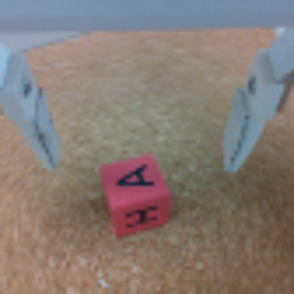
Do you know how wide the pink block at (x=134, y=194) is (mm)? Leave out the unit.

31

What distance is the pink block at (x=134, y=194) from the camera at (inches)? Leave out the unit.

7.9

